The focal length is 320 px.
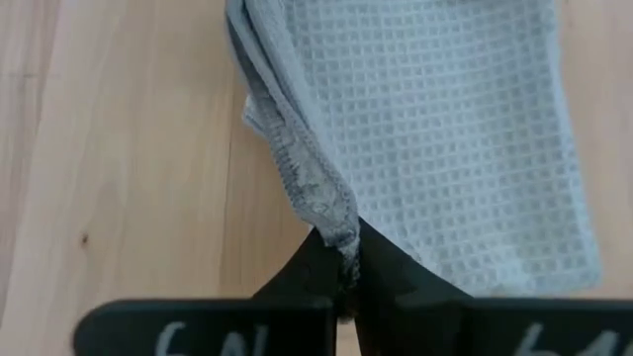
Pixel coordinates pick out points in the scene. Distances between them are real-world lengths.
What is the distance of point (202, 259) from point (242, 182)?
4.3cm

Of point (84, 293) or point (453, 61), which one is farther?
point (453, 61)

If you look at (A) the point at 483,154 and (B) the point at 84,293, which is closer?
(B) the point at 84,293

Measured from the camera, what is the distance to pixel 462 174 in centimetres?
17.3

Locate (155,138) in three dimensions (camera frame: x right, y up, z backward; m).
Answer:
(-0.084, 0.021, -0.167)

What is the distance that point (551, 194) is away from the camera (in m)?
0.172

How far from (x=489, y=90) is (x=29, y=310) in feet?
0.850

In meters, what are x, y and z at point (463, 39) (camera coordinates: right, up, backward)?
(0.085, 0.081, -0.185)

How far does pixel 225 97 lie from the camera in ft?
0.573

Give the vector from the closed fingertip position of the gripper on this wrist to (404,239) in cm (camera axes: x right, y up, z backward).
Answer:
(3.3, -1.2, -5.4)

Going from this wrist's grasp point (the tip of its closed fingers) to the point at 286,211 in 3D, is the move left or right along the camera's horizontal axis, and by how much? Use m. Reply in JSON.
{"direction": "left", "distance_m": 0.026}

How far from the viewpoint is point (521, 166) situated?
6.91 inches

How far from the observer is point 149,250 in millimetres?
158

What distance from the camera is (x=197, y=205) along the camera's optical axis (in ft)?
0.538

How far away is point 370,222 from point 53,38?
19.3cm

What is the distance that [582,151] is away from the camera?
0.192 metres

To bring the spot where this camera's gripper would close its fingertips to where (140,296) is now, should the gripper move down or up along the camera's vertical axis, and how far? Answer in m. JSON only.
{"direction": "down", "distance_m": 0.038}

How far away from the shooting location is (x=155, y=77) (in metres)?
0.172

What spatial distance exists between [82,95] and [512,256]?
239mm

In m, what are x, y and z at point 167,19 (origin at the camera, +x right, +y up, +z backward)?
(-0.083, 0.089, -0.178)

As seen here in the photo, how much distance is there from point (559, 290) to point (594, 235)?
0.154ft

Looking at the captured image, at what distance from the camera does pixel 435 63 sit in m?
0.182

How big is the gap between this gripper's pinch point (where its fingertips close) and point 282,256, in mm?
65

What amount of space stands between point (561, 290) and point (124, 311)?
0.201 m
